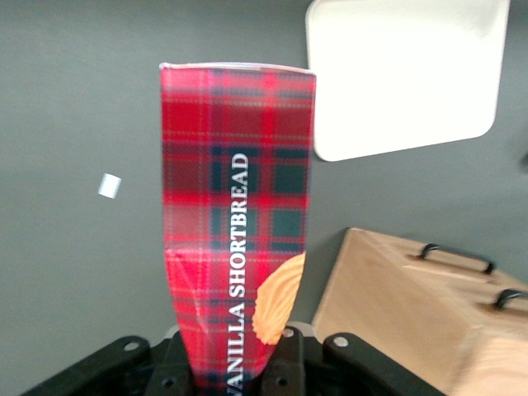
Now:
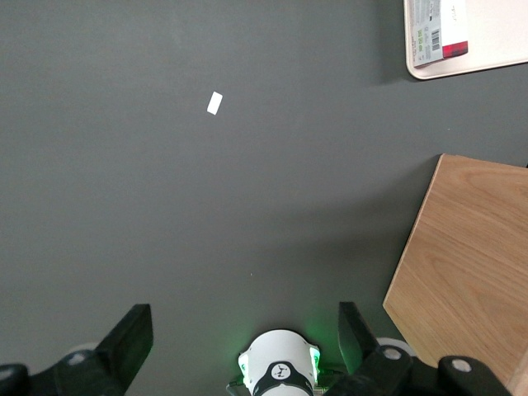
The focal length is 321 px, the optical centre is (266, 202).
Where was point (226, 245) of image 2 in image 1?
[133, 328]
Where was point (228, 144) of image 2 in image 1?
[128, 229]
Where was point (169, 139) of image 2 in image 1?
[57, 227]
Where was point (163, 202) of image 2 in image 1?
[55, 292]
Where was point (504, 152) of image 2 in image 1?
[404, 223]
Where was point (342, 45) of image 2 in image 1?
hidden
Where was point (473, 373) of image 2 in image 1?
on the gripper
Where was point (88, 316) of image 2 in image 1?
out of view
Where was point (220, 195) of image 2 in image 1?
[123, 280]
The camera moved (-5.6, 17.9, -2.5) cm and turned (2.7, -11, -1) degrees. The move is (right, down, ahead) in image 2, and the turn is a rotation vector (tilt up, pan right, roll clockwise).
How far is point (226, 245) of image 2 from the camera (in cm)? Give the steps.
Same point in image 1: (133, 328)
Lens distortion: small
Corrected for the turn = (133, 328) rotated by (-2.7, 11, 1) degrees = (197, 336)
Shift in y = 336 - 245 = 91 px
Pixels from centre = 336 - 202 = 134 px
Depth = (focal length * move down - pixels from centre * move ahead) / shift = (321 * 17.9 - 134 * (-2.5)) / 91 = (5745.9 - (-335)) / 91 = 6080.9 / 91 = 66.8 cm
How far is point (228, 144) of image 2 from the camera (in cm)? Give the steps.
Same point in image 1: (128, 229)
Lens distortion: small
Corrected for the turn = (128, 229) rotated by (-2.7, 11, 1) degrees = (195, 240)
Shift in y = 240 - 144 = 96 px
Pixels from centre = 240 - 202 = 38 px
Depth = (focal length * move down - pixels from centre * move ahead) / shift = (321 * 17.9 - 38 * (-2.5)) / 96 = (5745.9 - (-95)) / 96 = 5840.9 / 96 = 60.8 cm
